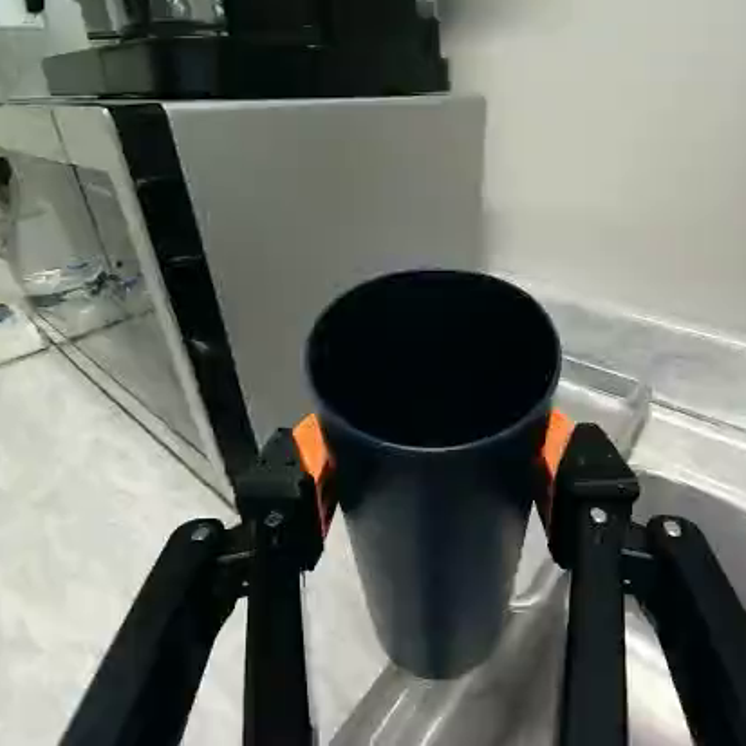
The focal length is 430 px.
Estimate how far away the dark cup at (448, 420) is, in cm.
18.1
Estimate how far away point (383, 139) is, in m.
0.363
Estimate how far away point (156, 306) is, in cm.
26.9
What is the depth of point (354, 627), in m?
0.324
